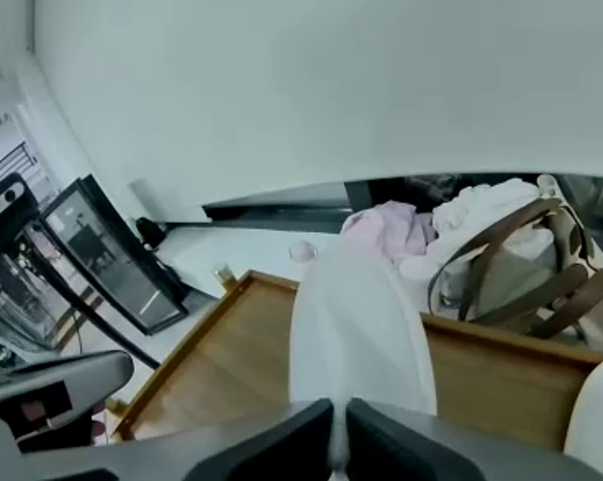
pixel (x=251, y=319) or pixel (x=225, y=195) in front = Pixel (x=251, y=319)
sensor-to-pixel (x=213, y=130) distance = 74.7 centimetres
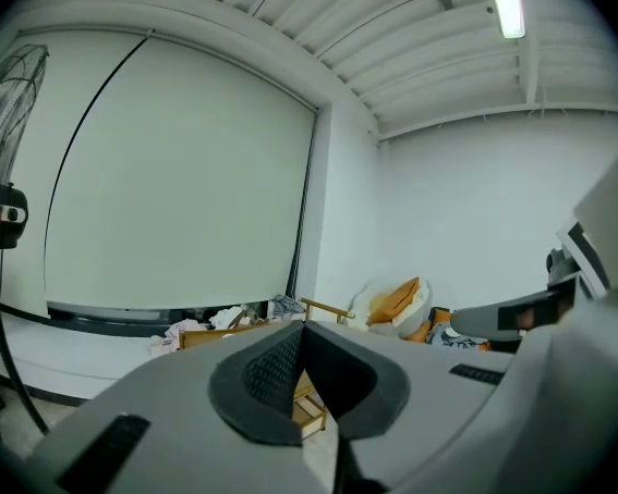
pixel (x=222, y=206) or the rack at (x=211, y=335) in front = The rack at (x=211, y=335)
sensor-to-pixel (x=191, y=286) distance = 84.8 centimetres
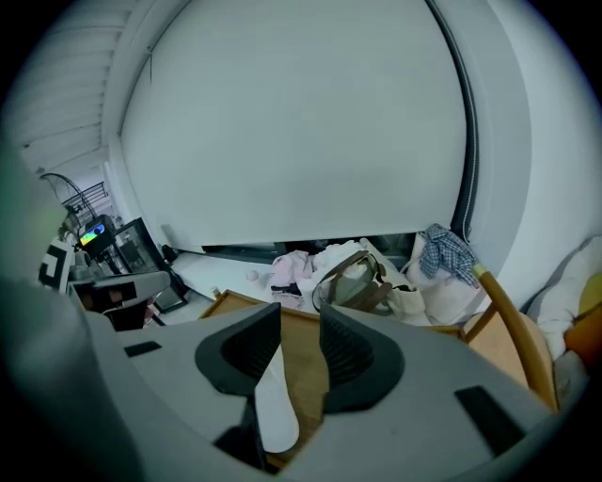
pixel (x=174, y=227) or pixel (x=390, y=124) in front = Pixel (x=390, y=124)
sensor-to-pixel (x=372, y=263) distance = 49.1 centimetres
